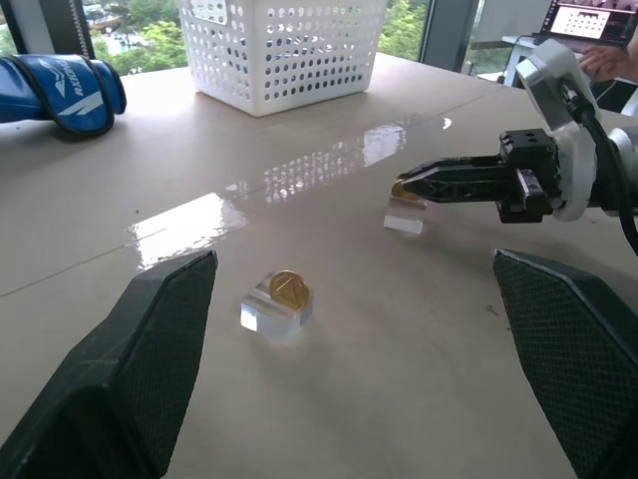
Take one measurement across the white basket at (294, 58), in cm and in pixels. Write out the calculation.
Physical size: about 25.7 cm
Opposite edges: (187, 58), (374, 58)
Size in pixels = 374 - 187 = 187 px
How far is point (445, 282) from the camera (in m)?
0.250
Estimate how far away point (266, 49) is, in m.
0.442
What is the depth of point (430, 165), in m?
0.282
